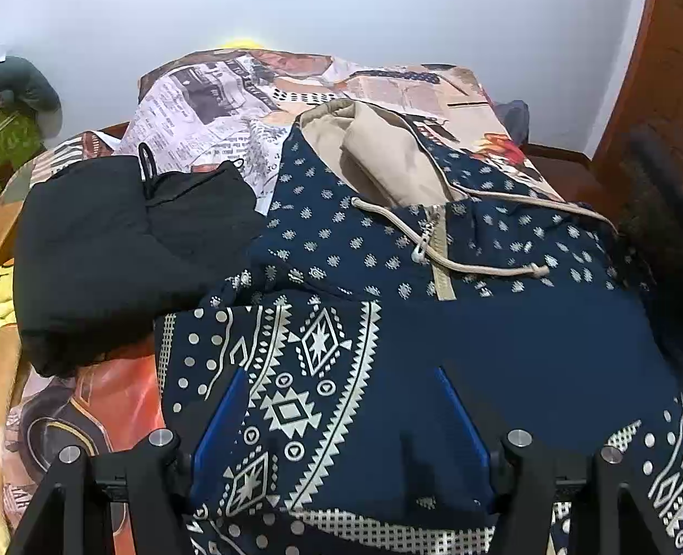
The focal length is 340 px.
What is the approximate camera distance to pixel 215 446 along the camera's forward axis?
3.02 inches

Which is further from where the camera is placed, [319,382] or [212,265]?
[212,265]

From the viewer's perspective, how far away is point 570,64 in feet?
4.093

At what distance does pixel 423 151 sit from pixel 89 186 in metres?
0.382

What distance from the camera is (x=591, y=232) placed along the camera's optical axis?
0.266m

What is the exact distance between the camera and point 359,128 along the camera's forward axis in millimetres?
295

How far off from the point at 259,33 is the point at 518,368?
141.3 cm

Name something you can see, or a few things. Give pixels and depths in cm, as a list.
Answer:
- navy hoodie [450, 327]: 23.2 cm
- black garment [120, 249]: 24.4 cm
- newspaper-print bedcover [208, 95]: 47.5 cm
- beige-lined hood [384, 150]: 29.2 cm

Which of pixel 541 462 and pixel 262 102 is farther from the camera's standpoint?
pixel 262 102

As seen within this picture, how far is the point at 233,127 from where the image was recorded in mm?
454

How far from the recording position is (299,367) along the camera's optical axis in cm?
22.3

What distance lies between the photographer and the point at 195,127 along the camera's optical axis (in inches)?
17.32

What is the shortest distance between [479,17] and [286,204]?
150.3 cm

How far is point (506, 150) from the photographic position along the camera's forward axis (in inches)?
21.87

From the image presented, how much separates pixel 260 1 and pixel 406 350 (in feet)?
4.500

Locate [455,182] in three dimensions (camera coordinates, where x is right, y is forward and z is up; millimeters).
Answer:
(106, 294, 89)

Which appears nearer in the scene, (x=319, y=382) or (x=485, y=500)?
(x=485, y=500)

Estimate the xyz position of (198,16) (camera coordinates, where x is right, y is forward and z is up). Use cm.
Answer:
(-55.4, 92.8, 101.8)
